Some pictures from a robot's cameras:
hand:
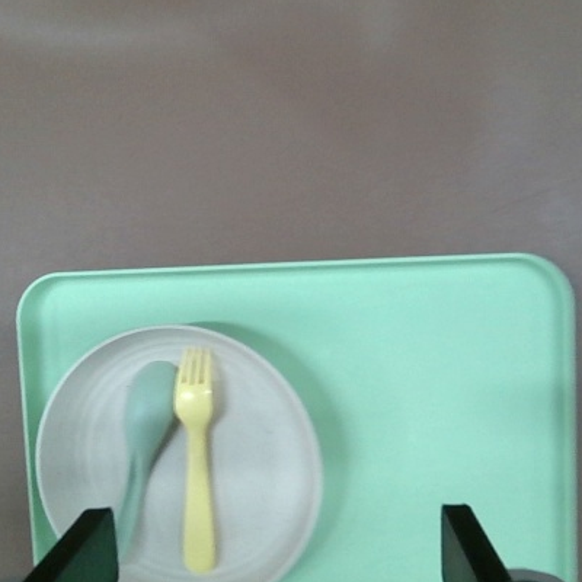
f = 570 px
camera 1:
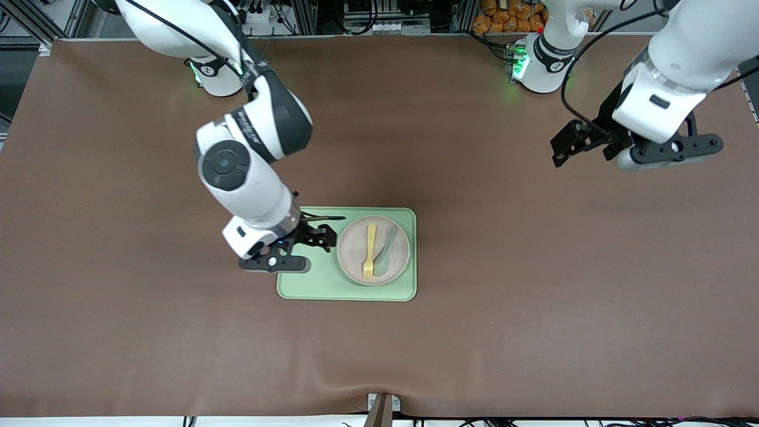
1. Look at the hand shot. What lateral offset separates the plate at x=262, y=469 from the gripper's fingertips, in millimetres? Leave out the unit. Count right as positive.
-24
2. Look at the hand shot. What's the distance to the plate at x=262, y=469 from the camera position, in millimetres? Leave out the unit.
386
